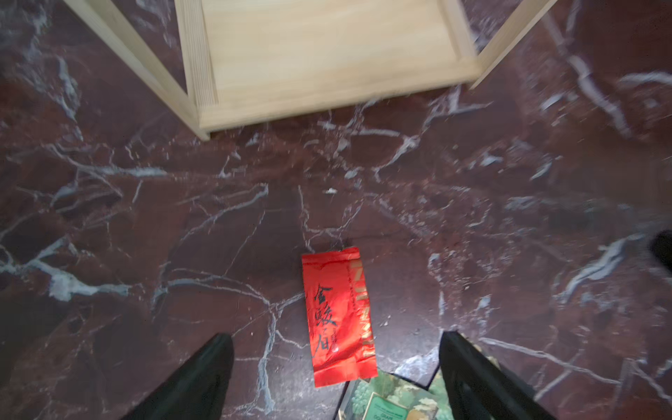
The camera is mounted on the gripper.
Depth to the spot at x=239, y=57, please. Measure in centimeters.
23.4 centimeters
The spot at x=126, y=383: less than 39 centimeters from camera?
yes
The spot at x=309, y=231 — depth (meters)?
0.233 meters
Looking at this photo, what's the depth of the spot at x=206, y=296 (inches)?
8.5 inches
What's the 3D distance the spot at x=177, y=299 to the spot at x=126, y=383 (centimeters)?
7.2 centimeters
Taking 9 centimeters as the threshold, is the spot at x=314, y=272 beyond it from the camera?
yes
